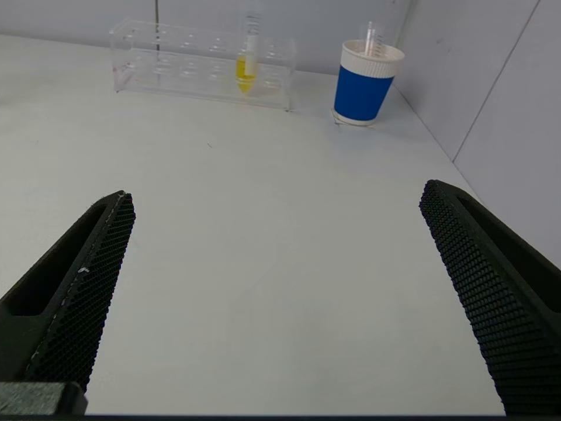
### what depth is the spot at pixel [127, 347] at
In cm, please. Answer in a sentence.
Along the camera's viewing axis, the spot at pixel [127, 347] is 21.9 centimetres out.

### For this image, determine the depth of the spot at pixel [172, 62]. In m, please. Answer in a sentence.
Looking through the camera, the spot at pixel [172, 62] is about 0.592 metres away.

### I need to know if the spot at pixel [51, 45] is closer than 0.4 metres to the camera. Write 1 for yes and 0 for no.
0

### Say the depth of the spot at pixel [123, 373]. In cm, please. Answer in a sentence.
Looking through the camera, the spot at pixel [123, 373] is about 20.7 centimetres away.

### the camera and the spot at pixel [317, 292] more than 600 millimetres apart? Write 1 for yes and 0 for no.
0

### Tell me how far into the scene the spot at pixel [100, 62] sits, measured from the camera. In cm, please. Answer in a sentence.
In this image, the depth of the spot at pixel [100, 62] is roughly 56.0 centimetres.

